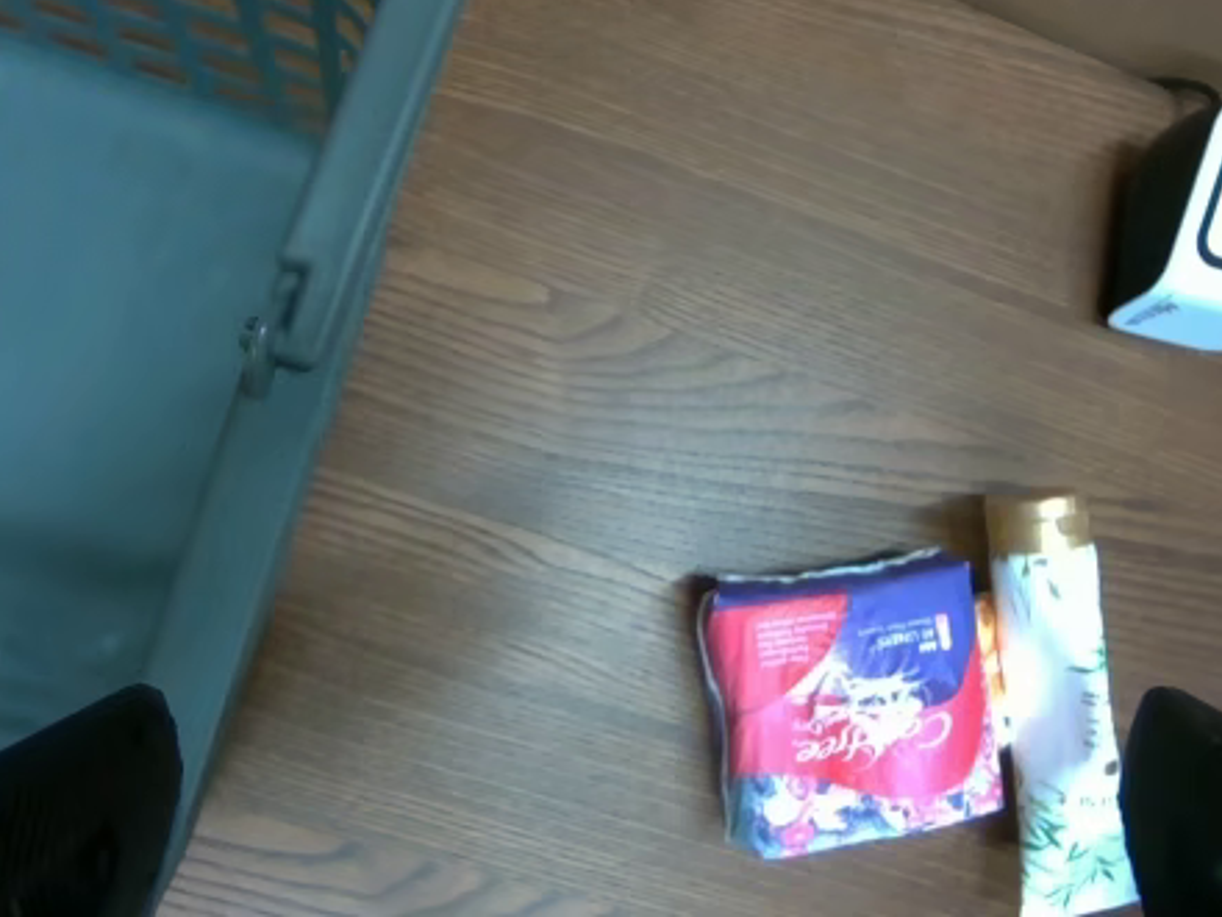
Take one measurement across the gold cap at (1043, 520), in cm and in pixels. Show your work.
Real size ≈ 4.6 cm
Endpoints: (987, 526), (1086, 517)
Size in pixels = √((1086 - 987)² + (526 - 517)²) = 99 px
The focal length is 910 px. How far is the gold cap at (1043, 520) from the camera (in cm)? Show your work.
Distance from the camera = focal length × real size / size in pixels = 910 × 4.6 / 99 = 42.3 cm
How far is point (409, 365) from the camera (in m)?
0.452
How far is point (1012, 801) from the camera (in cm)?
47.3
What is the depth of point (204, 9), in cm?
34.6
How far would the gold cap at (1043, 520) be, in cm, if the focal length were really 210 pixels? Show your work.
Distance from the camera = focal length × real size / size in pixels = 210 × 4.6 / 99 = 9.8 cm
